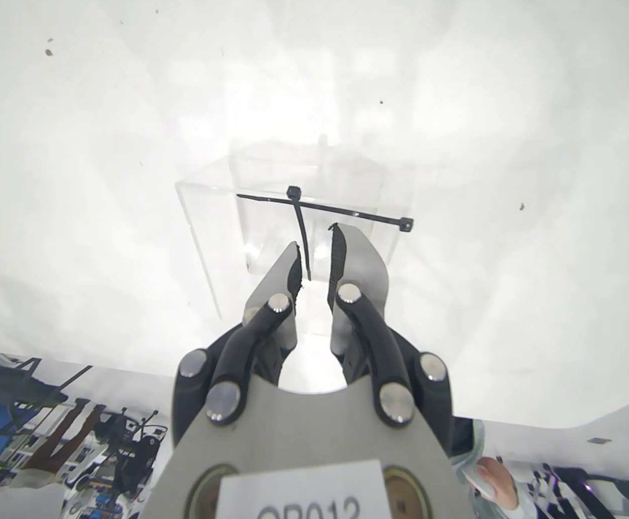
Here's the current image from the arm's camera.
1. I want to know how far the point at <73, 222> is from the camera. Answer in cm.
17.6
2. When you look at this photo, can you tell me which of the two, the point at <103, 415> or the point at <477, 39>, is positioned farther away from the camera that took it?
point at <103, 415>
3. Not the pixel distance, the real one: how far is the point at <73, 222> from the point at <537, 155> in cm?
29.5
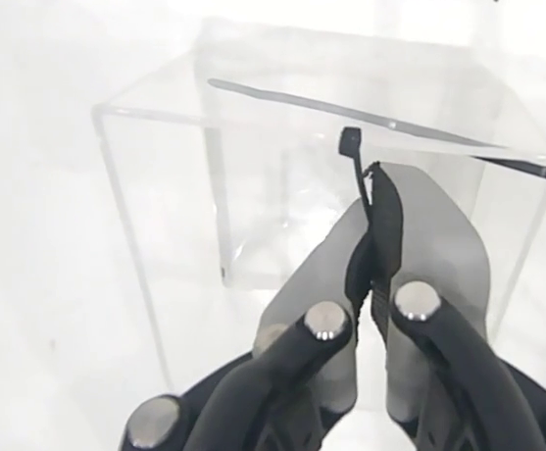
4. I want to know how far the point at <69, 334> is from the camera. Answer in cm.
23.3
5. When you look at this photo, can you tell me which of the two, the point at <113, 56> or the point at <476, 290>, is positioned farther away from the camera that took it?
point at <113, 56>
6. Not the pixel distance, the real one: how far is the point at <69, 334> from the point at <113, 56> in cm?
14.2
